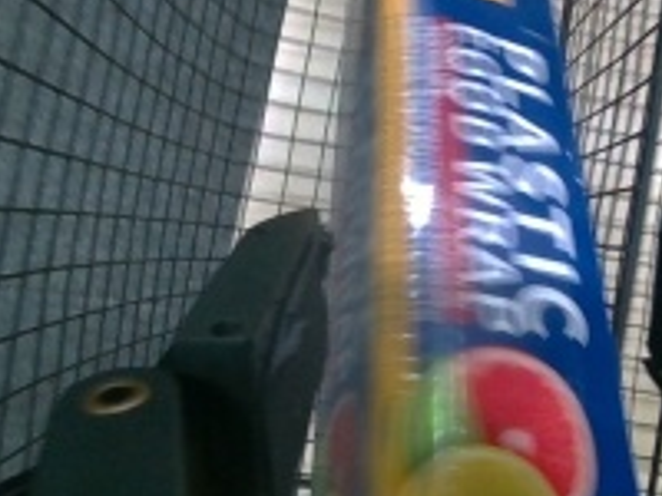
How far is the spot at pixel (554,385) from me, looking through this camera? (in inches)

3.2 inches

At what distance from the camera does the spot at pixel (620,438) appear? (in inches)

3.2 inches

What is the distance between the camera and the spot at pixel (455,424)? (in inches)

3.1 inches

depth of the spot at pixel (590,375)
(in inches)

3.2 inches

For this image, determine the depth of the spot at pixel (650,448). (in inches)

12.2 inches

